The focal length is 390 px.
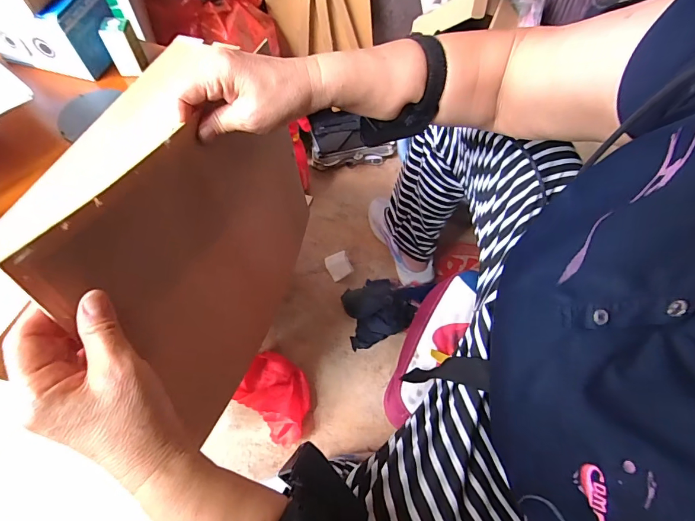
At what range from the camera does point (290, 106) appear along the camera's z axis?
0.314 metres

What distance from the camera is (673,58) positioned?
23.4 cm

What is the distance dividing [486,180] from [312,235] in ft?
1.676

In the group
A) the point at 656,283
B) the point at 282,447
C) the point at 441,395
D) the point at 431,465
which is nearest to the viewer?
the point at 656,283

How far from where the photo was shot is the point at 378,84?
0.334 m

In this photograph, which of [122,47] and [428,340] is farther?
[428,340]

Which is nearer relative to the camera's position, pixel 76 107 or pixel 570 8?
pixel 76 107

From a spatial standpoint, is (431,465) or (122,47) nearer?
(431,465)

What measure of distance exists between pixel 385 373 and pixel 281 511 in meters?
0.587

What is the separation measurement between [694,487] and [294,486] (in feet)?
0.754

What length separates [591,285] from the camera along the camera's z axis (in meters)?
0.246

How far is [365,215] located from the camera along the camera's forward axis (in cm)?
100.5

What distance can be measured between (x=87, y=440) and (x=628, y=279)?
317mm

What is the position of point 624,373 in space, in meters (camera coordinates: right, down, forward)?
(0.153, 0.063, 0.216)

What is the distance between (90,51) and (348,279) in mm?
619

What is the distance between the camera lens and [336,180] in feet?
3.483

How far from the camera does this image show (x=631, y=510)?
0.196 m

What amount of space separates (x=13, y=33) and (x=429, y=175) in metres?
0.598

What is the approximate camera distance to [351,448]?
29.00 inches

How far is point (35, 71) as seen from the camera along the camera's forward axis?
481mm

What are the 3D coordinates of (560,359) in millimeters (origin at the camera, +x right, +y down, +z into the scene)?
(142, 67, 260)

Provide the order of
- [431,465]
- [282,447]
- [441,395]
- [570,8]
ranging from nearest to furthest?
1. [431,465]
2. [441,395]
3. [282,447]
4. [570,8]

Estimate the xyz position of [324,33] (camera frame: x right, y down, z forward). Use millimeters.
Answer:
(-59, -573, 980)
